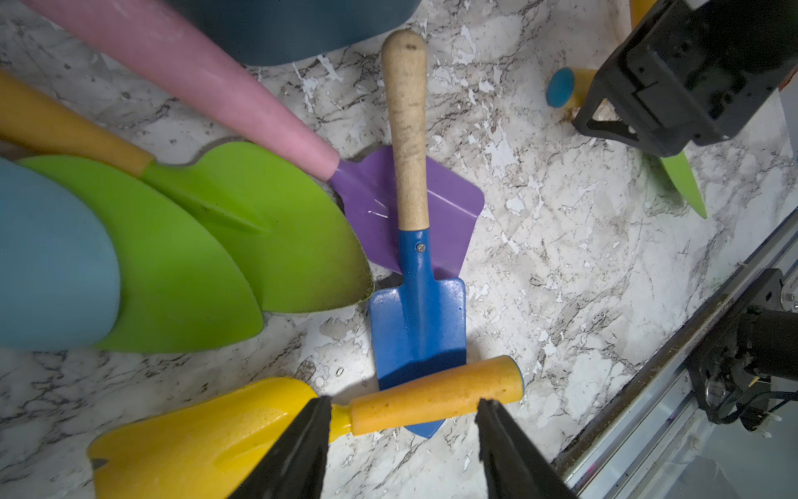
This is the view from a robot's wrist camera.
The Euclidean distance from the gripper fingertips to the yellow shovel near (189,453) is 9.6 cm.
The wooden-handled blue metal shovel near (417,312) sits 7.2 cm from the gripper's fingertips.
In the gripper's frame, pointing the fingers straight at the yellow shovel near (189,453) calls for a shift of 9.0 cm left and 3.5 cm down.
